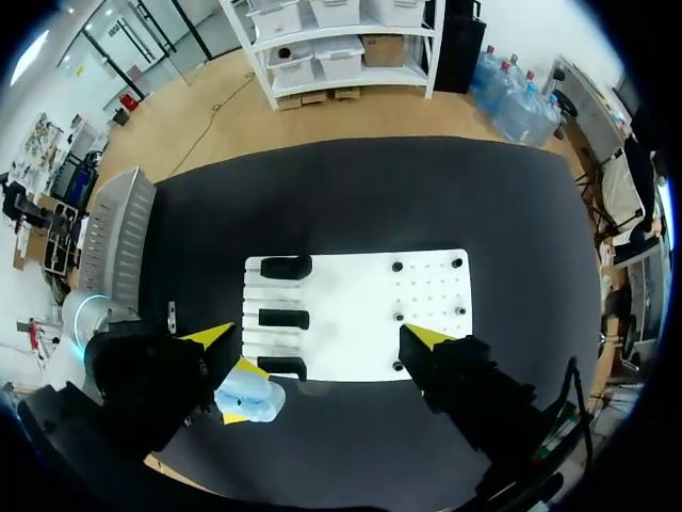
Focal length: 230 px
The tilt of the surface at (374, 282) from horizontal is 0°.
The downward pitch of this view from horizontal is 76°.
